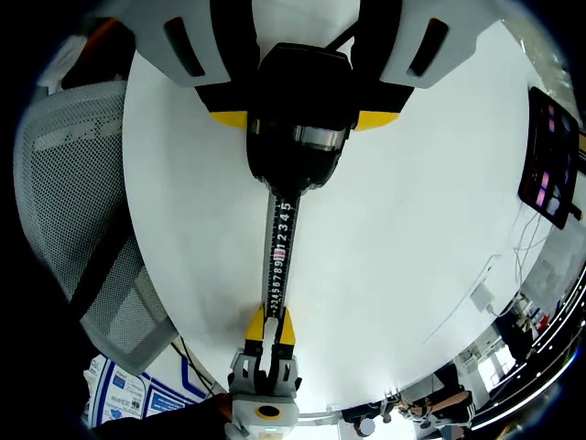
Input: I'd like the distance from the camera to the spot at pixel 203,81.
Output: 5.5 cm
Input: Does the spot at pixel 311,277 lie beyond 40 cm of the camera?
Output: no
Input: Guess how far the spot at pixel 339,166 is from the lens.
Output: 16.3 cm
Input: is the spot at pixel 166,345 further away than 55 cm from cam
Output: no
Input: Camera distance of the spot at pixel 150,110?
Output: 13.0 cm
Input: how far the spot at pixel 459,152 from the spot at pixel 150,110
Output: 33.1 cm
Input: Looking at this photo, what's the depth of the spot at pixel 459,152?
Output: 15.0 cm
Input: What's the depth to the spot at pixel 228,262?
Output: 20.6 cm
